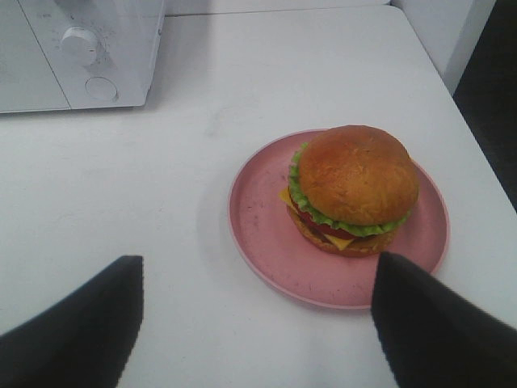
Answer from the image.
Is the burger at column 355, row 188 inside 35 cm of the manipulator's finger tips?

yes

